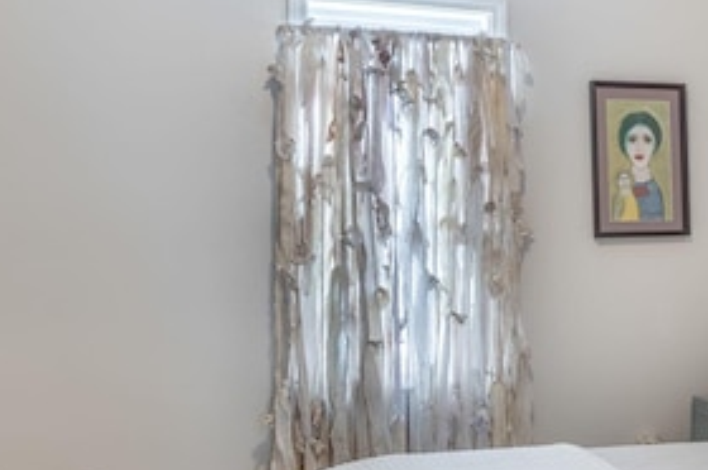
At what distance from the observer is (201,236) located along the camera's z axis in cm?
302

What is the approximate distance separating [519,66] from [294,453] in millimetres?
1673

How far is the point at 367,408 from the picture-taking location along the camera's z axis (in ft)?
9.55

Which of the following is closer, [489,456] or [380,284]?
[489,456]

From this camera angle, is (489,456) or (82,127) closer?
(489,456)

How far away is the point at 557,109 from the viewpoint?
322 cm

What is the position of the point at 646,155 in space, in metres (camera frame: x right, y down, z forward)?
(1.22, -0.33, 3.25)

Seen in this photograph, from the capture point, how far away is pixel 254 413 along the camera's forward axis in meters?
3.00

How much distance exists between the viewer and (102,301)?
2964 mm

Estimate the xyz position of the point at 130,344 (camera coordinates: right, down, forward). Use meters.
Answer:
(-0.76, 0.39, 2.97)

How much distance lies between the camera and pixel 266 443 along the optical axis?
3.00 meters

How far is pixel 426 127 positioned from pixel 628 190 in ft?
2.98

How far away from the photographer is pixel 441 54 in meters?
3.03

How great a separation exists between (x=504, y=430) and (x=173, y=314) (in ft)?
4.20

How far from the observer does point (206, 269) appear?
119 inches

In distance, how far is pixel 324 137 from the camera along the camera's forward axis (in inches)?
116

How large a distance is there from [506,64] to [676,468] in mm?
1634

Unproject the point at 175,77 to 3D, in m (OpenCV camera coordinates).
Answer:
(-0.61, -0.55, 3.03)

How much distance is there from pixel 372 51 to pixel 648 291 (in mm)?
1484

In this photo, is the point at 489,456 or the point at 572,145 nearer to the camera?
the point at 489,456

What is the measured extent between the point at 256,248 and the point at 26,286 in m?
0.77
